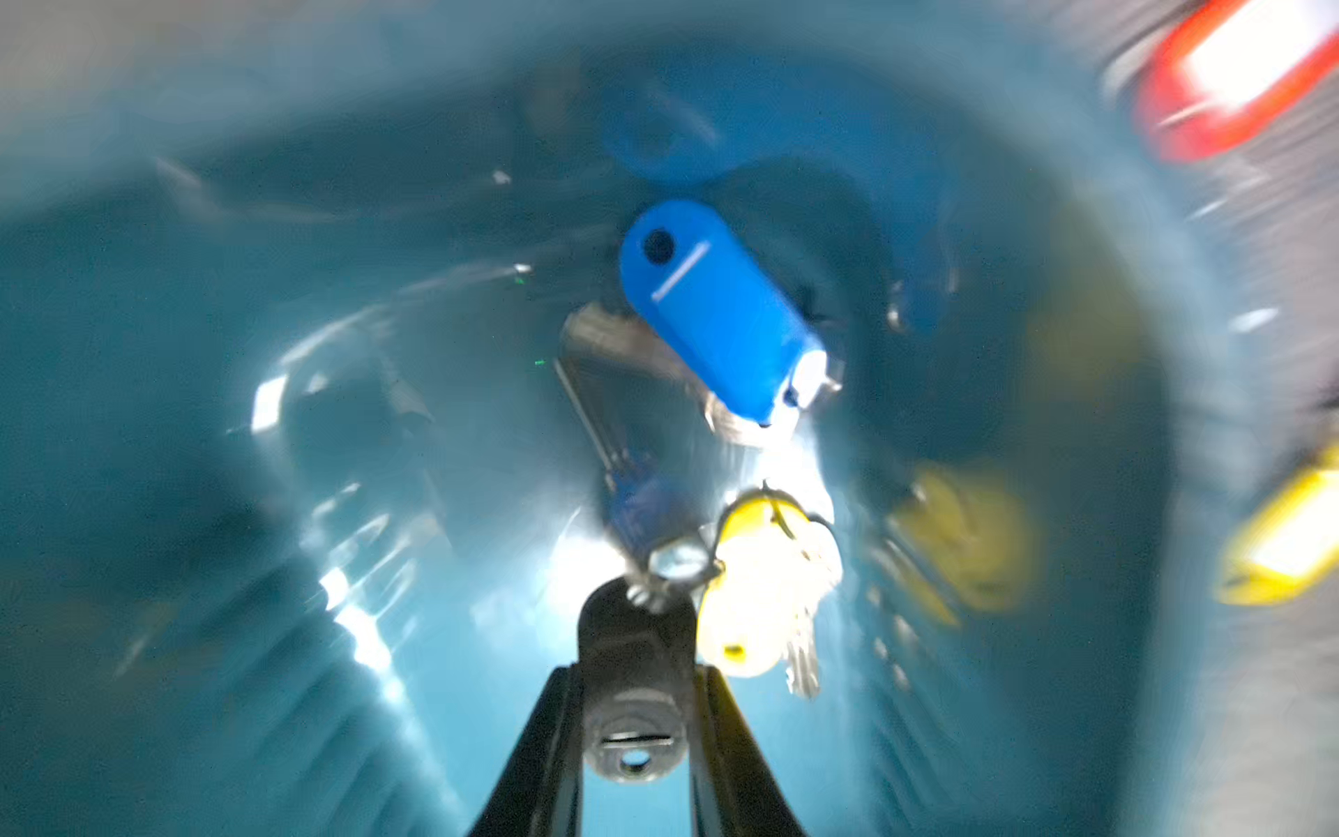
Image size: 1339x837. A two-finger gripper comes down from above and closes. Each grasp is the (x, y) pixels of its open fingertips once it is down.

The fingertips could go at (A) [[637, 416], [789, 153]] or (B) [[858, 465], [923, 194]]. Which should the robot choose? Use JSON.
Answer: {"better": "A", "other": "misses"}

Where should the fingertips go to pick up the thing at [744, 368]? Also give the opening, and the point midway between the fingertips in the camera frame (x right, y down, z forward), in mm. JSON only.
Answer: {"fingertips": [[651, 393], [812, 231]], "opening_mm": 43, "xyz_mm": [15, -20, 95]}

